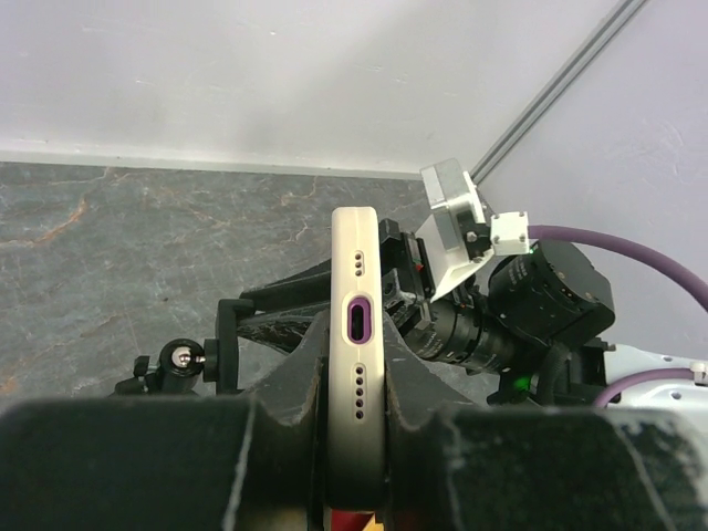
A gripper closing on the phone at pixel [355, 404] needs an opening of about 11 mm.
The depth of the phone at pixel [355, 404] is 89 mm.
